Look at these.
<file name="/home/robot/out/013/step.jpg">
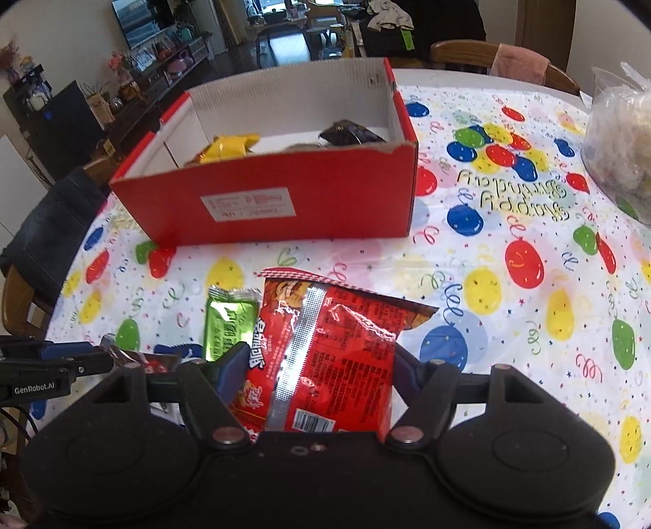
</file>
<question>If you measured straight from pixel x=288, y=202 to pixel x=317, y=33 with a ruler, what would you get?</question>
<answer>approximately 407.5 cm</answer>
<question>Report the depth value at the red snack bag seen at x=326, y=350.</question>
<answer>approximately 13.1 cm</answer>
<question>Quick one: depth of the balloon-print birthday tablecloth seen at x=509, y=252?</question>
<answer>approximately 24.9 cm</answer>
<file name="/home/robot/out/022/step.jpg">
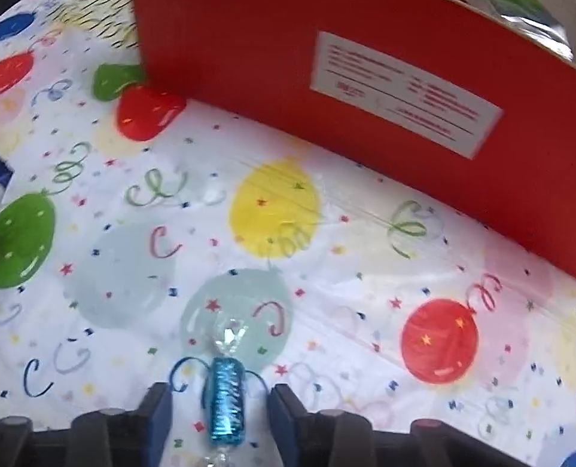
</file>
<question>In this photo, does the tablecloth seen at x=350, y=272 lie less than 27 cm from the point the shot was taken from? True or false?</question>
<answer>true</answer>
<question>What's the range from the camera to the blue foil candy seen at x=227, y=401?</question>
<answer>approximately 15.6 cm</answer>
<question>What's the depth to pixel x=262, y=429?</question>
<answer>approximately 15.9 cm</answer>
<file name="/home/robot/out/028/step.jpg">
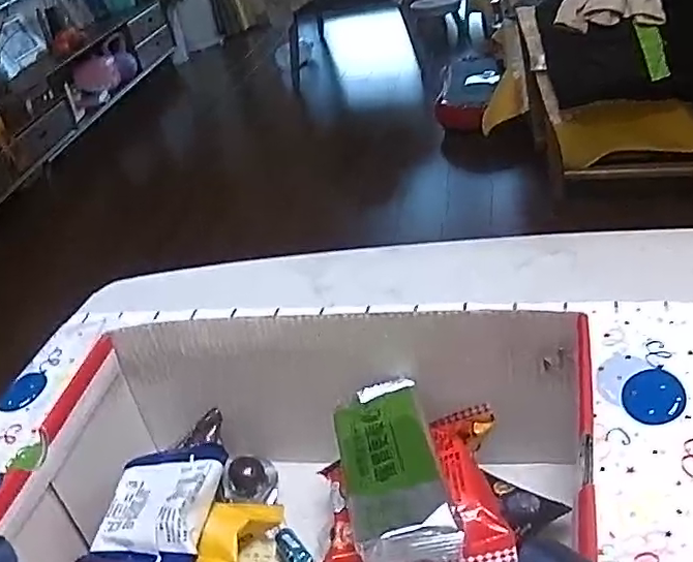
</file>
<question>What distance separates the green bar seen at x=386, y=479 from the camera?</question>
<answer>approximately 34.7 cm</answer>
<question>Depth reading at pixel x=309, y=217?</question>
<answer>approximately 245.2 cm</answer>
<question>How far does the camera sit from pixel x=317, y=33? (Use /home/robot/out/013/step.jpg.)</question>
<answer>approximately 294.8 cm</answer>
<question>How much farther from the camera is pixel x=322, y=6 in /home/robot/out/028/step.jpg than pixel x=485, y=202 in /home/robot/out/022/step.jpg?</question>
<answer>335.4 cm</answer>
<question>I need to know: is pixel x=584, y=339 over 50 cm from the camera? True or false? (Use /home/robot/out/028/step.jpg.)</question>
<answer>false</answer>
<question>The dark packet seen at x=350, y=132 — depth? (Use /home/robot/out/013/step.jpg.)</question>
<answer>approximately 33.5 cm</answer>
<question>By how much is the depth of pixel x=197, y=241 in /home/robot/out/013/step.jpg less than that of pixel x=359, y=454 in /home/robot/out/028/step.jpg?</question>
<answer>6.4 cm</answer>
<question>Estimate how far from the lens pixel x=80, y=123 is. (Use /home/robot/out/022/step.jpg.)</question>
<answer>approximately 22.9 cm</answer>
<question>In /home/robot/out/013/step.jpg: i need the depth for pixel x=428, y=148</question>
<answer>approximately 34.7 cm</answer>
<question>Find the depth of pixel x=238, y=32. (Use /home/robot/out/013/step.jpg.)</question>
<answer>approximately 340.0 cm</answer>
